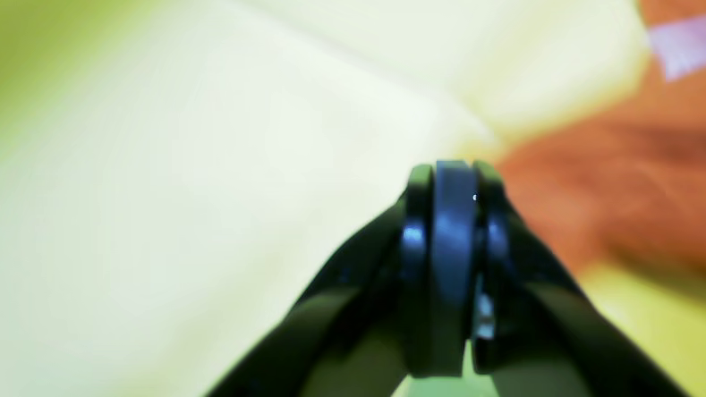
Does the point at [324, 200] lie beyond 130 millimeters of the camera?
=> Yes
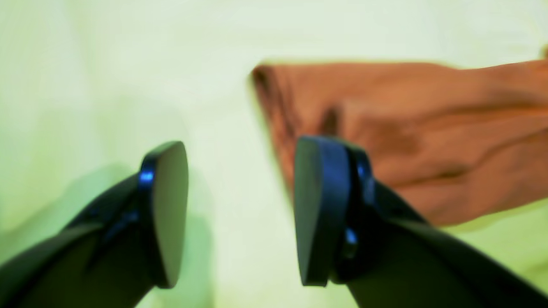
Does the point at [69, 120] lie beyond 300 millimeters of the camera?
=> No
